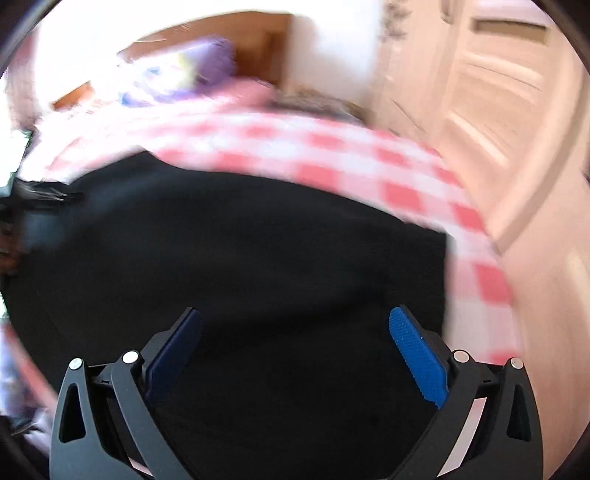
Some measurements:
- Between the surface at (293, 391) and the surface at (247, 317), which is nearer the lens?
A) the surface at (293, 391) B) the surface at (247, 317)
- A
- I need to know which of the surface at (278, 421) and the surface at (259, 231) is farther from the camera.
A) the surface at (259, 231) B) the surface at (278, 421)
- A
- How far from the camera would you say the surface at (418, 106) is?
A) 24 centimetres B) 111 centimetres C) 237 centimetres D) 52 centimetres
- D
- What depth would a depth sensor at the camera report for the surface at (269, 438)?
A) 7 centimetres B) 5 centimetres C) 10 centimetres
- C
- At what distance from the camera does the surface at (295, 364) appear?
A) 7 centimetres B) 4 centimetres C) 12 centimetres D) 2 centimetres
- C
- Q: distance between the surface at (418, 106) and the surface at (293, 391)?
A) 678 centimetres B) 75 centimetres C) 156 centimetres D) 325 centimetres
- B
